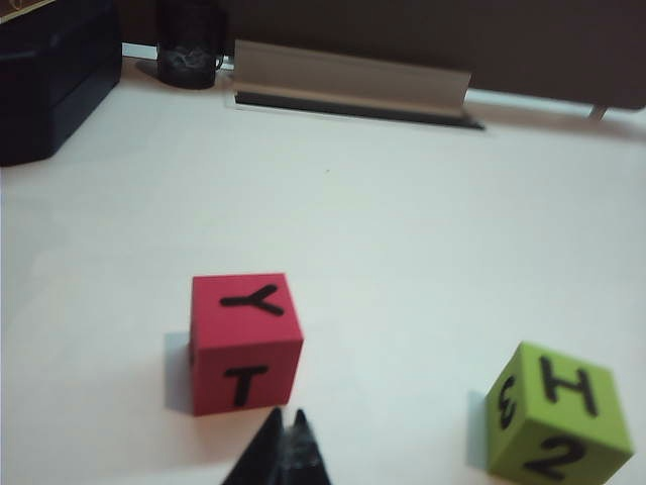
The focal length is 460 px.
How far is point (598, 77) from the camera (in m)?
0.82
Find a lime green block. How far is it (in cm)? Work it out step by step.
Pixel: (557, 410)
Edges: (485, 413), (623, 413)
Span in pixels = 623 − 485 = 138 px
Actual span ≈ 7.0 cm
Distance = focal length × actual span / span in pixels = 460 × 7.0 / 138 = 23.3 cm
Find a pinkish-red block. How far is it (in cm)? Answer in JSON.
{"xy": [244, 342], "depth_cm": 21.3}
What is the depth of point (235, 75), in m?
0.65
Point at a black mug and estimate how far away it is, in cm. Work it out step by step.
Pixel: (190, 44)
Edges: (158, 44), (222, 44)
Span in pixels = 222 − 158 = 64 px
Actual span ≈ 7.9 cm
Distance = focal length × actual span / span in pixels = 460 × 7.9 / 64 = 56.8 cm
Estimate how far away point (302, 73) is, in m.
0.67
